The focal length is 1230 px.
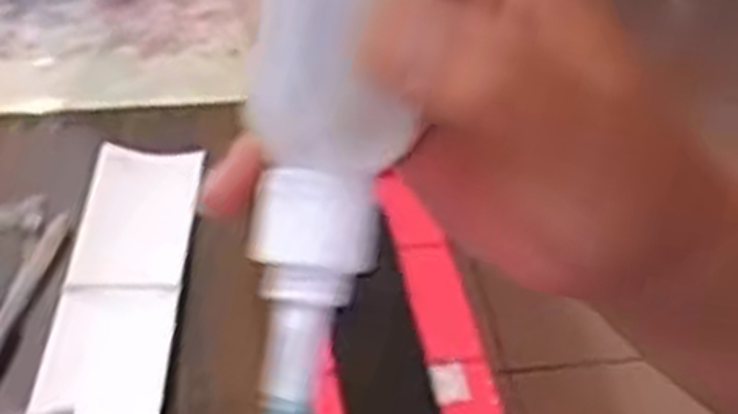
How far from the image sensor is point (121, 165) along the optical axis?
69.3cm

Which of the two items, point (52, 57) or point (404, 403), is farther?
point (52, 57)

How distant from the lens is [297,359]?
24.1cm

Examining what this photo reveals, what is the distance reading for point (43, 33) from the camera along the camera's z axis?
2.754 feet

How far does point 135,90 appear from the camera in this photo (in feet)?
2.58

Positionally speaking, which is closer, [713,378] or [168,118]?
[713,378]

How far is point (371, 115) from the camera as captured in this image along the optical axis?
0.24 m

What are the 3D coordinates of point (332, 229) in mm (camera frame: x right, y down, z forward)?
(-7, 4, 237)

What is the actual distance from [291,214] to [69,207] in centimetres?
50.4

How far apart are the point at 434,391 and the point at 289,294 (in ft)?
1.06

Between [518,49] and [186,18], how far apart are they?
0.64 metres

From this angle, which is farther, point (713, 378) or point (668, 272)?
point (713, 378)

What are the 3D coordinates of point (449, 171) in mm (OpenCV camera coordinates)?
(18, -8, 267)

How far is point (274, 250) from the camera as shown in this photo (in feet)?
0.78

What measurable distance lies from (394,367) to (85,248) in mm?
178

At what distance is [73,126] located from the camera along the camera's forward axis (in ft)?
2.43

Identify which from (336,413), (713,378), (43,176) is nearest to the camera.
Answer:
(713,378)

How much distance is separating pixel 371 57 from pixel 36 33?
0.65 m

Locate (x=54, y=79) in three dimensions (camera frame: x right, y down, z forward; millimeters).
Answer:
(-199, -82, 796)

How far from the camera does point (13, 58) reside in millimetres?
816

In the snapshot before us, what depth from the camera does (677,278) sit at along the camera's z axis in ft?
0.99

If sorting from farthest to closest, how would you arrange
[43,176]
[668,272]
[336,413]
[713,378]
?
[43,176] → [336,413] → [713,378] → [668,272]

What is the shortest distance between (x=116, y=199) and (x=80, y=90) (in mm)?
152
